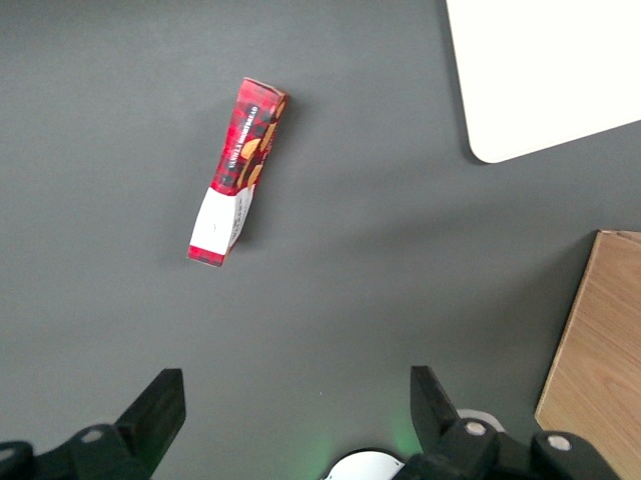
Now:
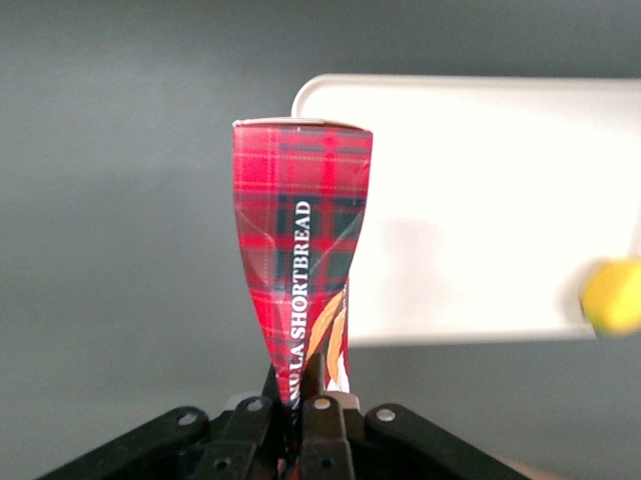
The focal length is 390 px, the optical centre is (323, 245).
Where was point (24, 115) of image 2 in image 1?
[255, 39]
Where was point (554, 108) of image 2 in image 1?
out of view
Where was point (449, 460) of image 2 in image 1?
on the gripper
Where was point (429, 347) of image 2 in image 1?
[583, 141]
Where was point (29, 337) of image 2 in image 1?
[287, 209]
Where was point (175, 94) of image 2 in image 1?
out of view
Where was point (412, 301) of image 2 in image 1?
[564, 105]
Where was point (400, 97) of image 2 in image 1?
out of view
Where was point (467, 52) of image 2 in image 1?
out of view
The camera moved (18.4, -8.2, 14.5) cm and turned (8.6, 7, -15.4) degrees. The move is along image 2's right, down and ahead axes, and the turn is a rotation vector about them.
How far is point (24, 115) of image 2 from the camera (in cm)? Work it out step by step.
Same point in image 1: (255, 39)
Lens distortion: small
With the camera's turn undone = (255, 39) rotated by (-8.6, -7, 15.4) degrees = (259, 89)
Parallax in x = 259 − 24 = 235 px
Pixels from centre = 259 − 323 = -64 px
Depth = (focal length × move right − pixels from centre × move ahead) ÷ parallax = (390 × 18.4 − (-64) × 14.5) ÷ 235 = (7176 − (-928)) ÷ 235 = 8104 ÷ 235 = 34.5 cm
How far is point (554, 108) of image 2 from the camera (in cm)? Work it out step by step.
Same point in image 1: out of view, so can't triangulate
Depth ≈ 37.9 cm
